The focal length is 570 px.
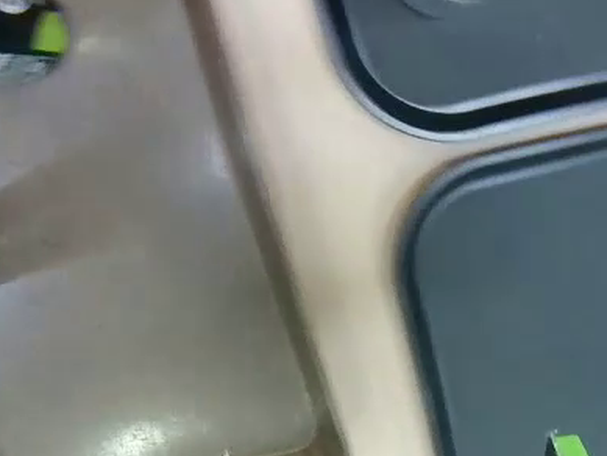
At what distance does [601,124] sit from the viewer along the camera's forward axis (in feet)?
0.93

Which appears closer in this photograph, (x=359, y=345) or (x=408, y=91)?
(x=408, y=91)

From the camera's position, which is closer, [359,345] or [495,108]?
[495,108]

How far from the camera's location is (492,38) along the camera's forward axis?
27.2 cm

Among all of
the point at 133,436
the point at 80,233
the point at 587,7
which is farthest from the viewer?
the point at 133,436

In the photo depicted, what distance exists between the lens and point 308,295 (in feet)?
1.02

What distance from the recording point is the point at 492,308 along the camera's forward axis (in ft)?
1.01

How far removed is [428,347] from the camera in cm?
31.4

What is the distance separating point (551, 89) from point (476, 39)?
49 millimetres

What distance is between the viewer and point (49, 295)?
0.32 meters

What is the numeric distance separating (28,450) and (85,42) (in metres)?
0.28

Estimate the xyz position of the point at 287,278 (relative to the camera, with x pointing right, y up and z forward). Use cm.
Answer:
(-0.9, -2.7, 30.8)

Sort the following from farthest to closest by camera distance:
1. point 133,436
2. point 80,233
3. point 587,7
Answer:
point 133,436
point 80,233
point 587,7

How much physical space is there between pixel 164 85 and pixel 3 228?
0.13m

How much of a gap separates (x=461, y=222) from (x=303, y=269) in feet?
0.29

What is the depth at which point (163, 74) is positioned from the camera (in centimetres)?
28.3

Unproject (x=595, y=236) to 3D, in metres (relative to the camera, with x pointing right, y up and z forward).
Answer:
(0.167, -0.002, 0.295)

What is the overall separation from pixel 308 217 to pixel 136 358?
0.439ft

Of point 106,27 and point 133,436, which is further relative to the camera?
point 133,436

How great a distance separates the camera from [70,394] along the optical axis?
334 millimetres

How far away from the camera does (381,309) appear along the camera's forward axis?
12.31 inches

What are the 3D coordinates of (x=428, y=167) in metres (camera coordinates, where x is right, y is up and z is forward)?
(0.065, 0.032, 0.293)

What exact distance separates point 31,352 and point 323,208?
0.677 feet
